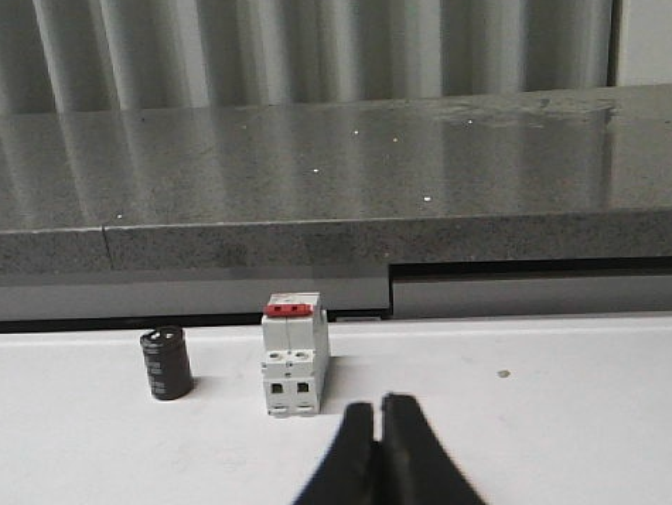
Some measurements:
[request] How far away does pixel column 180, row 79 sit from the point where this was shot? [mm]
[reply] 1158
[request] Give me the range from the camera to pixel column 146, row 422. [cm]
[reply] 48.2
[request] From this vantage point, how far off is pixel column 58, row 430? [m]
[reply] 0.482
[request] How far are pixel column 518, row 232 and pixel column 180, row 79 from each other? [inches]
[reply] 30.8
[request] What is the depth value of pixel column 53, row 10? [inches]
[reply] 44.4
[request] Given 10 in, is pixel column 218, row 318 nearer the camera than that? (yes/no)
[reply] no
